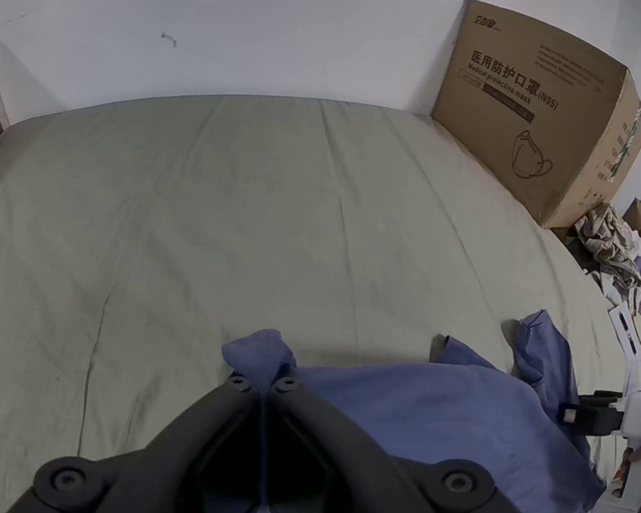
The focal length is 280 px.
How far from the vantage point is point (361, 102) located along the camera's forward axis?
0.873 metres

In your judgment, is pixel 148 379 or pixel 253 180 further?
pixel 253 180

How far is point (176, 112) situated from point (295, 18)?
423 millimetres

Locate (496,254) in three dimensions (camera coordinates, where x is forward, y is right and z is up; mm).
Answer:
(472, 330, -1)

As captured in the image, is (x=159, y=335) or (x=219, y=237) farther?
(x=219, y=237)

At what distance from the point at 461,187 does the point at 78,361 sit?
29.27 inches

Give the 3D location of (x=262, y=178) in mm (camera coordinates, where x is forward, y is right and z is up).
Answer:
(443, -93, 128)

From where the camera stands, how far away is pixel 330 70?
750mm

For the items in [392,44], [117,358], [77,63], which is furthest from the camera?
[392,44]

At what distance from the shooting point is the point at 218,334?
0.264 meters

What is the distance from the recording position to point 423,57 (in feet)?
2.576

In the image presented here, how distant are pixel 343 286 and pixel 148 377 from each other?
0.777ft

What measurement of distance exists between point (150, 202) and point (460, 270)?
478mm

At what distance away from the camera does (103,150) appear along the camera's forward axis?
41.1cm

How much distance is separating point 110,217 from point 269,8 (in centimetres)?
67.6

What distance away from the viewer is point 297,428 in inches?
2.91

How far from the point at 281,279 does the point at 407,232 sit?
0.226m

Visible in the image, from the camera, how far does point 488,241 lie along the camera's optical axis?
0.491 m

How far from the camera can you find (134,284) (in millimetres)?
268

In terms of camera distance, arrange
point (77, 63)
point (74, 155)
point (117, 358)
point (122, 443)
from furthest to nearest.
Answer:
point (77, 63), point (74, 155), point (117, 358), point (122, 443)

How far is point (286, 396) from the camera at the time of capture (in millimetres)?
85

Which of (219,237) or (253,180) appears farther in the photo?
(253,180)

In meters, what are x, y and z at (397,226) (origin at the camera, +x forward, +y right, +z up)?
(0.444, 0.124, 0.047)
